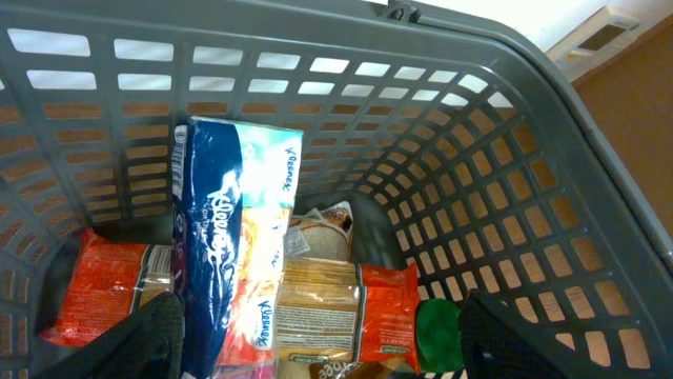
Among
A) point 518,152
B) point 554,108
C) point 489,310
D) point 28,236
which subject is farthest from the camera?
point 518,152

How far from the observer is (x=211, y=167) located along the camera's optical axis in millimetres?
213

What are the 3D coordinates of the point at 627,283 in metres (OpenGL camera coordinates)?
(0.213, -0.069, -0.249)

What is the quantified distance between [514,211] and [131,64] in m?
0.315

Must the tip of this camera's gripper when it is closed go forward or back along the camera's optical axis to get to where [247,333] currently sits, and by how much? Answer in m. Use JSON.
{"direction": "forward", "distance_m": 0.131}

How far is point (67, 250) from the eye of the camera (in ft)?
0.943

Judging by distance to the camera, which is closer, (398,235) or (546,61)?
(546,61)

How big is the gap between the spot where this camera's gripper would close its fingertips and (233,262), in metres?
0.139

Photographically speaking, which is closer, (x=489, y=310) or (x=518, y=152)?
(x=489, y=310)

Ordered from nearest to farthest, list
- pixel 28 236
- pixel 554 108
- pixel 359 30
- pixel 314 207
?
pixel 359 30 < pixel 28 236 < pixel 554 108 < pixel 314 207

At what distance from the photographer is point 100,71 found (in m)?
0.177

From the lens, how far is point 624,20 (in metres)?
0.566

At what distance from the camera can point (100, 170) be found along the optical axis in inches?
9.65

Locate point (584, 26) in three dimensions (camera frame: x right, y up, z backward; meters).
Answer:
(0.400, 0.266, -0.549)

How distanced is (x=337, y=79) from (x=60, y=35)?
0.156 m

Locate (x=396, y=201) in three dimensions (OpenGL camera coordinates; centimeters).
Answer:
(7.4, -1.4, -42.6)

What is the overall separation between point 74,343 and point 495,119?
389 millimetres

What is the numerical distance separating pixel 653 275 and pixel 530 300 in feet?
0.307

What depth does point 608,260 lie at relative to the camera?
0.258 m

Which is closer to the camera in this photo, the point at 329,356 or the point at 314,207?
the point at 329,356

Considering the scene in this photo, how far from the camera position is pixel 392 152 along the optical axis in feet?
1.249

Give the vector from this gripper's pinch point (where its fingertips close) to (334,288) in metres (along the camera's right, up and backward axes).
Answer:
(-0.002, -0.052, -0.201)

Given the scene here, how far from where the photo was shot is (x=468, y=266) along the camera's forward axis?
35.6 centimetres

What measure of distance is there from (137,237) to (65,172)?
0.355 feet

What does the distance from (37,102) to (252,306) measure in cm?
16.9

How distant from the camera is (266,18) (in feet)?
0.602

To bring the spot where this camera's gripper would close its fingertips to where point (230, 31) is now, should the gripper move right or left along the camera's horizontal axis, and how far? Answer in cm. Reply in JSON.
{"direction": "left", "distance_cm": 5.6}
